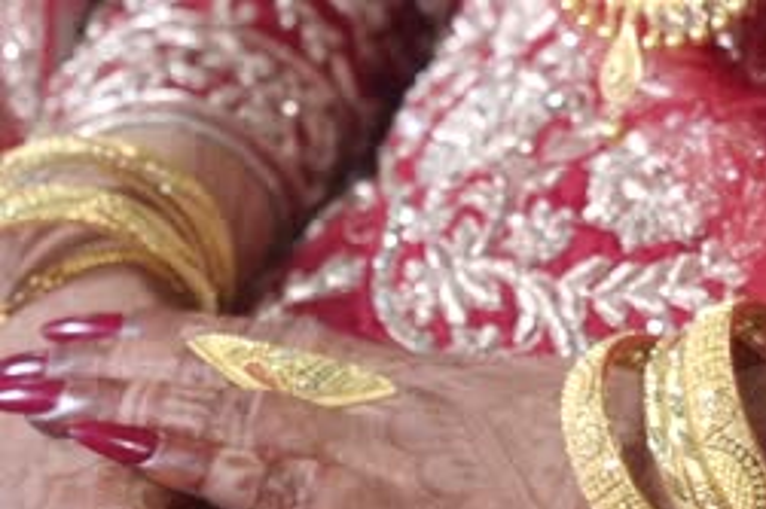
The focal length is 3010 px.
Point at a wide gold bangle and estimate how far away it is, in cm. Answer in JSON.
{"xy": [743, 446], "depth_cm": 63.9}
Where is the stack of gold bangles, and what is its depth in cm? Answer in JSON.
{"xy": [697, 467], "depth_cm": 64.0}
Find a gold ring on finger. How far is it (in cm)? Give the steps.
Pixel: (291, 373)
Edge pixels: (190, 348), (392, 394)
Apparent size = √((392 - 190)² + (394 - 348)²) = 207 px
Physical size ≈ 4.8 cm
Distance from the camera = focal length × physical size / apparent size = 3010 × 4.8 / 207 = 69.8 cm
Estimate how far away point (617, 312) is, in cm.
75.2
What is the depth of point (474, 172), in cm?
78.7
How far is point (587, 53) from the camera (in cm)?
78.0
